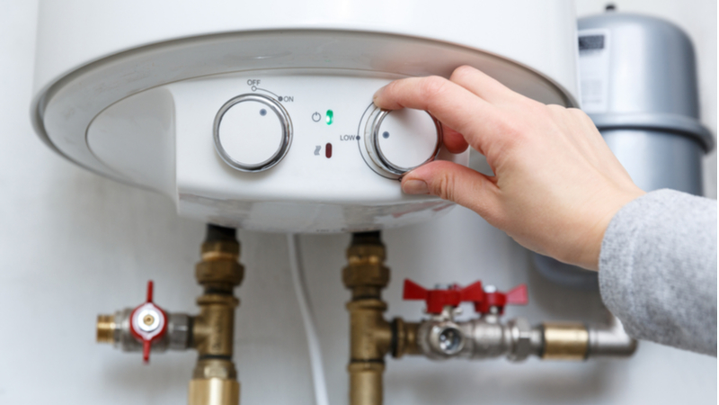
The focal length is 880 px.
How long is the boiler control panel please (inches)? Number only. 7.7
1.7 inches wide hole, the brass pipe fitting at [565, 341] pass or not Yes.
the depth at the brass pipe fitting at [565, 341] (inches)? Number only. 24.6
